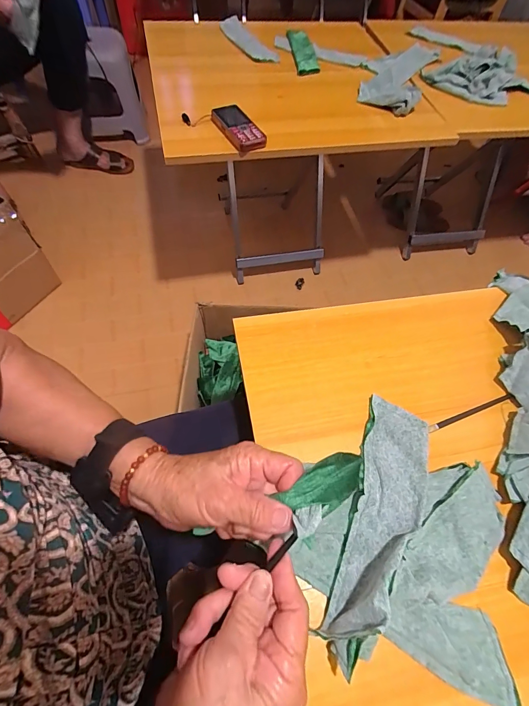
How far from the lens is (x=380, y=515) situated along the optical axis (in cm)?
32.4

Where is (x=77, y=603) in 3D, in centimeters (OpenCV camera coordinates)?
(-13.8, 18.5, 25.3)

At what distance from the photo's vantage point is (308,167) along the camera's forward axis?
110.1 centimetres

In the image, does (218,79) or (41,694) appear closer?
(41,694)

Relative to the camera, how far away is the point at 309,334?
432 millimetres

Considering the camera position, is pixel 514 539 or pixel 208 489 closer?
pixel 208 489

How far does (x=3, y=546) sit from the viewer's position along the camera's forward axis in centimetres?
21.4

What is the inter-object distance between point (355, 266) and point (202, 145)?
0.730m

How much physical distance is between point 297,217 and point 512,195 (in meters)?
0.969

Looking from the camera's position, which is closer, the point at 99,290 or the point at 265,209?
the point at 99,290

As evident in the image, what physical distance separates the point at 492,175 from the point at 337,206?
1.941 feet

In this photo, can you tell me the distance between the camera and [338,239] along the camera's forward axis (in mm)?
1635

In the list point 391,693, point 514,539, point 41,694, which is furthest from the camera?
point 514,539

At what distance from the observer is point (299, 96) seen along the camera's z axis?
774 millimetres

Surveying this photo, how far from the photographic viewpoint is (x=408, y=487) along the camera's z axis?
32.8cm

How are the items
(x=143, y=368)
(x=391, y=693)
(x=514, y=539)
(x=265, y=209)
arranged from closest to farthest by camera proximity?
1. (x=391, y=693)
2. (x=514, y=539)
3. (x=143, y=368)
4. (x=265, y=209)

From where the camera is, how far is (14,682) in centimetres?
19.0

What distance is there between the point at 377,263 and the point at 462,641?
3.657 ft

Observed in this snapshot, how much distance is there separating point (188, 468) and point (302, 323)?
23.8cm

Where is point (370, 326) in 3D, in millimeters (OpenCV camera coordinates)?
(137, -35, 444)

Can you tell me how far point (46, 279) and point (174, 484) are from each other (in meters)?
1.032

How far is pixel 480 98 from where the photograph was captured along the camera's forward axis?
2.595ft

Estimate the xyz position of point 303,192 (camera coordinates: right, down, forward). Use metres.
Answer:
(0.136, -0.565, 1.210)
